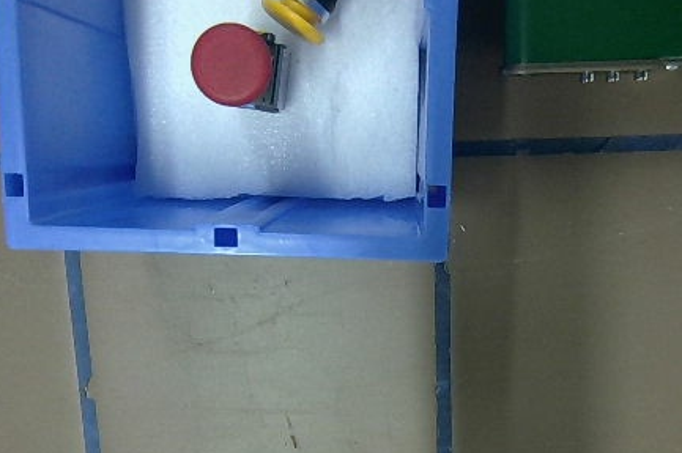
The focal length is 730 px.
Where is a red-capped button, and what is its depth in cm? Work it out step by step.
Location: (232, 63)
Edge pixels: (231, 24), (231, 106)
Size in the image = 106 - 24 = 82 px
Physical size ≈ 3.7 cm
Depth = focal length · physical size / size in the image = 730 · 3.7 / 82 = 32.9 cm
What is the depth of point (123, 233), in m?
0.328
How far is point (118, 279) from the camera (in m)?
0.475
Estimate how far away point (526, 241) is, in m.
0.469
